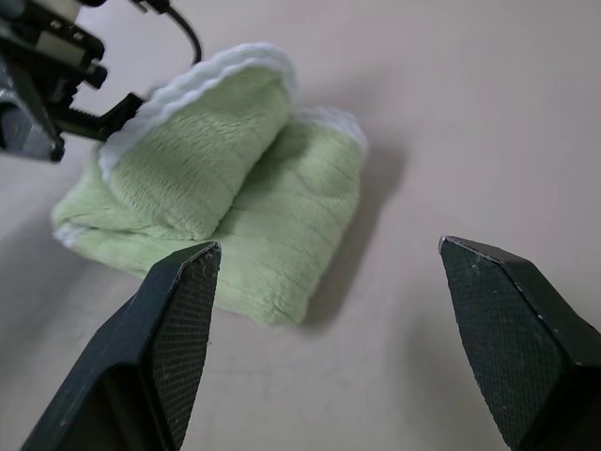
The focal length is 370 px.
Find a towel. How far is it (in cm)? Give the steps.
Position in the image: (218, 160)
Endpoints: (125, 125), (343, 229)
Size in pixels = √((343 − 125)² + (229 − 125)²) = 242 px
Physical size ≈ 10.2 cm
Distance from the camera = focal length × physical size / size in pixels = 370 × 10.2 / 242 = 15.6 cm
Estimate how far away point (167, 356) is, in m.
0.064
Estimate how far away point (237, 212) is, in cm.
17.5
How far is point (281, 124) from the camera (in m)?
0.179
